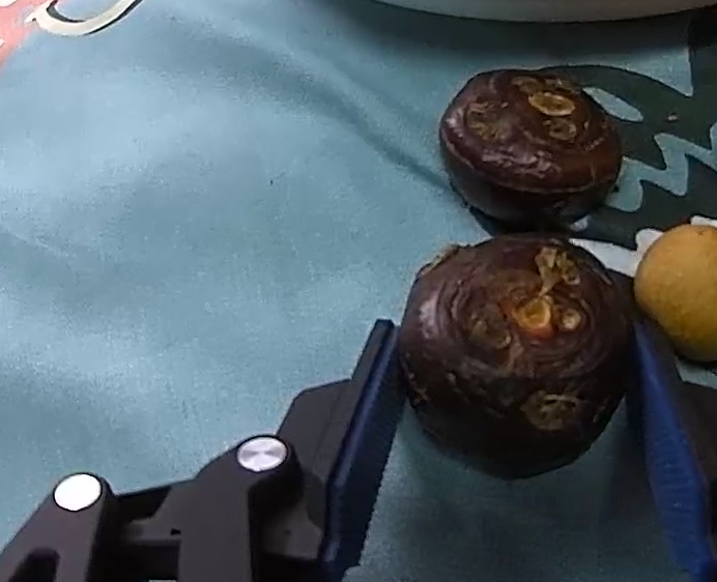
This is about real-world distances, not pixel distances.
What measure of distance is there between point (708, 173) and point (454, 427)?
91 millimetres

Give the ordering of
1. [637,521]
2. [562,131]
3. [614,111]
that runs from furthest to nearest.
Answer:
[614,111], [562,131], [637,521]

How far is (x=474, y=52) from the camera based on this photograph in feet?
0.556

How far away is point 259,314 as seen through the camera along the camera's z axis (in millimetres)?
145

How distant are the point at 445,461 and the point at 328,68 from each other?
0.369ft

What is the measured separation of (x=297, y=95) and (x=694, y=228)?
114mm

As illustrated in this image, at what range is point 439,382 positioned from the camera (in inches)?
4.22

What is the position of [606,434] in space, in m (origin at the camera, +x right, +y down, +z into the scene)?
(0.046, 0.029, 0.114)

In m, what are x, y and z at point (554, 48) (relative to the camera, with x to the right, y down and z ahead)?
(0.054, -0.067, 0.162)

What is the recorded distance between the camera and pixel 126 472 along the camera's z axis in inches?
5.19

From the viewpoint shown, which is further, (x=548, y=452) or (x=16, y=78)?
(x=16, y=78)

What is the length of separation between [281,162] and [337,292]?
1.67 inches

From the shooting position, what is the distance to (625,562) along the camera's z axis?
101 millimetres

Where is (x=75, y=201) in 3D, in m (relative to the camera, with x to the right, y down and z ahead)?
(-0.084, -0.022, 0.173)

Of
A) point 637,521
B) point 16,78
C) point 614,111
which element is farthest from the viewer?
point 16,78

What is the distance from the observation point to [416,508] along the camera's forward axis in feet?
0.380

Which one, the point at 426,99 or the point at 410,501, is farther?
the point at 426,99

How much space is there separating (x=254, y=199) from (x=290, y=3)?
0.083 m

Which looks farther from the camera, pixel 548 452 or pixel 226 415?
pixel 226 415

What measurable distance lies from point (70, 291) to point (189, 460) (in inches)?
2.32

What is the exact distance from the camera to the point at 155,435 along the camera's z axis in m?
0.134

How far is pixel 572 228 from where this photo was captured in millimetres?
137

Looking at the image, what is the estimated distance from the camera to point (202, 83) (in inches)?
7.40
